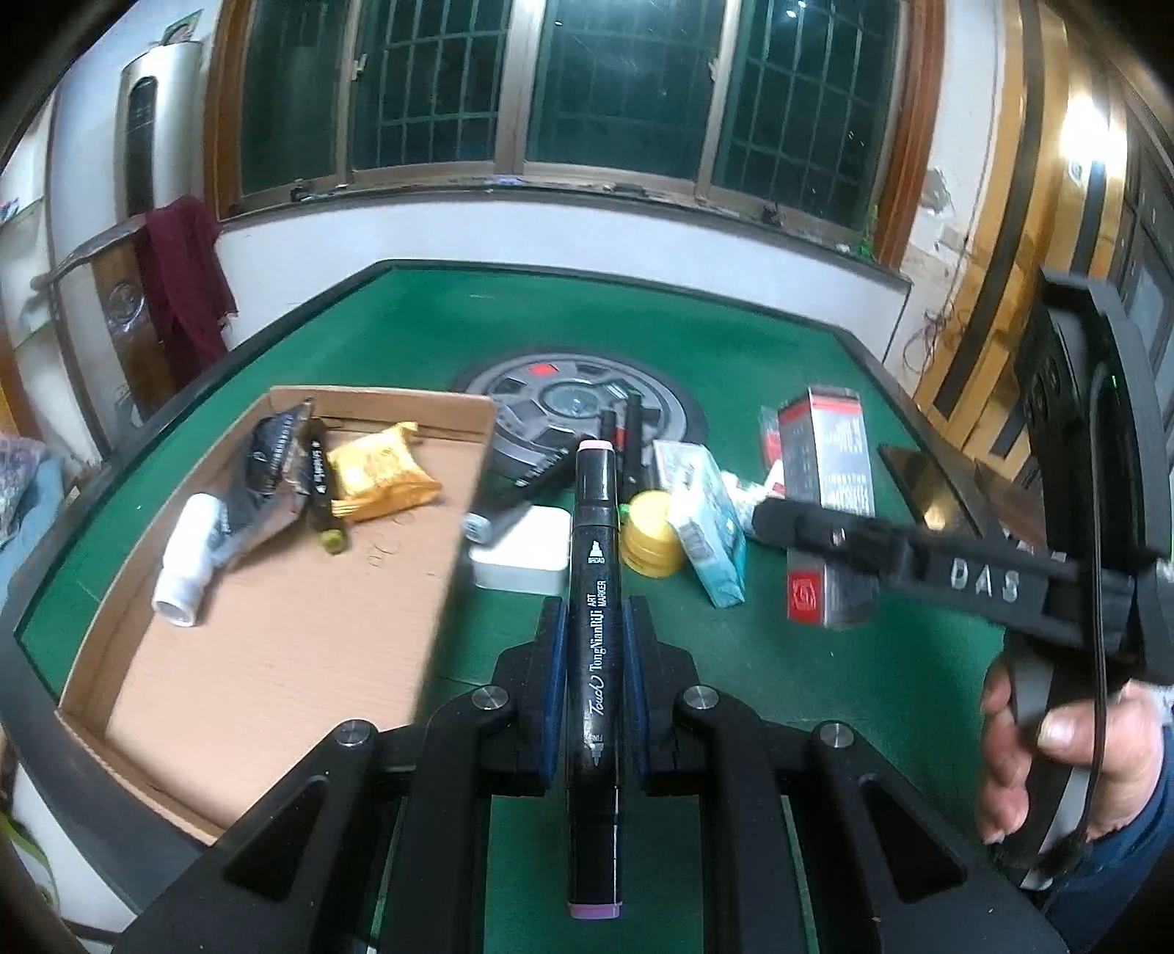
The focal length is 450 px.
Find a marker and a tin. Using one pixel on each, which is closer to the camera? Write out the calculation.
Marker: pixel (593, 646), depth ≈ 10.5 cm
Tin: pixel (649, 533), depth ≈ 24.1 cm
Depths: 10.5 < 24.1
Closer to the camera: marker
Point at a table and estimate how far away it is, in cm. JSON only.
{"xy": [733, 353], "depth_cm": 52.2}
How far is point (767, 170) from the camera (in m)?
1.076
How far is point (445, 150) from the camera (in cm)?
115.3
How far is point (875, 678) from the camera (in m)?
0.212
